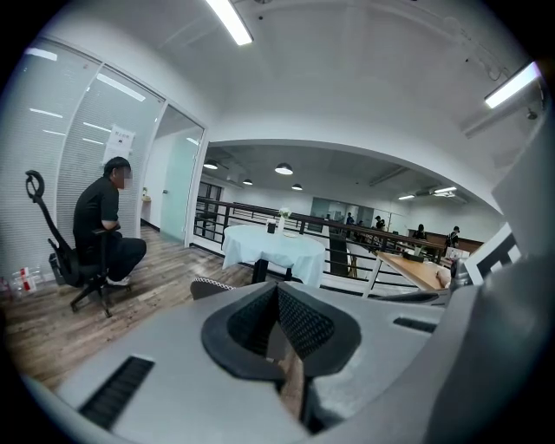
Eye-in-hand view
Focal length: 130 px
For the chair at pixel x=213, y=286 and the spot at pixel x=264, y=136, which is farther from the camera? the spot at pixel x=264, y=136
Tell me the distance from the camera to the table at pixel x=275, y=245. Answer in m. 0.98 m
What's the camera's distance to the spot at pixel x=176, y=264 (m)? 1.57 m
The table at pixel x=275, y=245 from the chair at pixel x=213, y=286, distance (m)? 0.69 m
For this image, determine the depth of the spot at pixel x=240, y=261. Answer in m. 0.87 m
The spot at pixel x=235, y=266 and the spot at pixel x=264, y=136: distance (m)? 2.17 m
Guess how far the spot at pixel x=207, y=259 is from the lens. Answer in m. 2.00 m
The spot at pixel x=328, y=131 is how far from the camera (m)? 1.69 m
